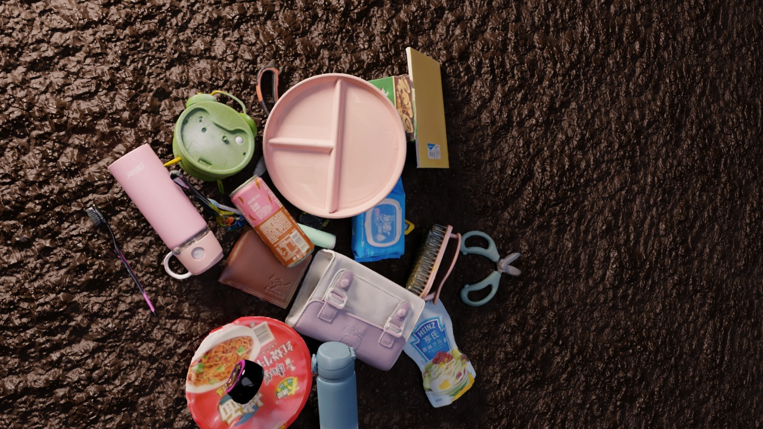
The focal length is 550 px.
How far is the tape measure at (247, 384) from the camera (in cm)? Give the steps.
Edge pixels: (254, 362), (234, 401)
Actual size across the line of sight: about 6.4 cm
Apparent size = sqrt((254 - 234)^2 + (401 - 362)^2) = 44 px
Distance from the camera = focal length * actual size / apparent size = 550 * 6.4 / 44 = 80.0 cm
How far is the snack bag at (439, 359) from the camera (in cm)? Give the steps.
Edge pixels: (425, 302), (469, 388)
Actual size across the line of sight: about 18.1 cm
Apparent size = sqrt((469 - 425)^2 + (388 - 302)^2) = 97 px
Distance from the camera = focal length * actual size / apparent size = 550 * 18.1 / 97 = 102.6 cm
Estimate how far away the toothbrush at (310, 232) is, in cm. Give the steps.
Edge pixels: (208, 200), (335, 243)
Actual size across the line of sight: about 21.8 cm
Apparent size = sqrt((335 - 208)^2 + (243 - 200)^2) = 134 px
Distance from the camera = focal length * actual size / apparent size = 550 * 21.8 / 134 = 89.5 cm
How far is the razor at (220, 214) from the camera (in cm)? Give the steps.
Edge pixels: (170, 173), (246, 224)
Actual size across the line of sight: about 13.7 cm
Apparent size = sqrt((246 - 170)^2 + (224 - 173)^2) = 92 px
Distance from the camera = focal length * actual size / apparent size = 550 * 13.7 / 92 = 81.9 cm
